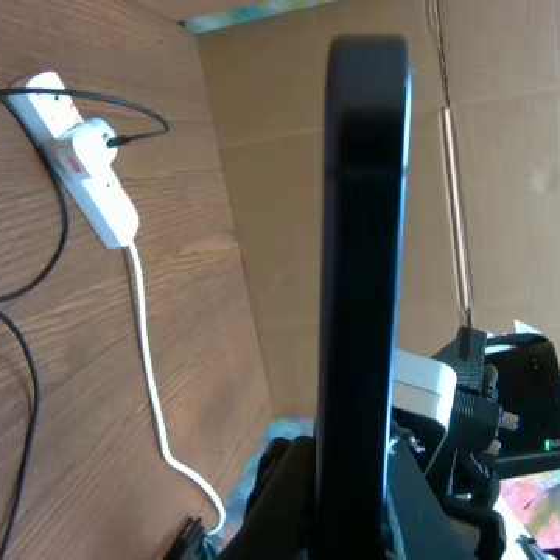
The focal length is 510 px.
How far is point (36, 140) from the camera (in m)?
0.521
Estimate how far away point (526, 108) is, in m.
0.883
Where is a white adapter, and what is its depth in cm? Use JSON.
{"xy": [73, 139], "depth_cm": 51.5}
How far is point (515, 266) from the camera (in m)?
0.956
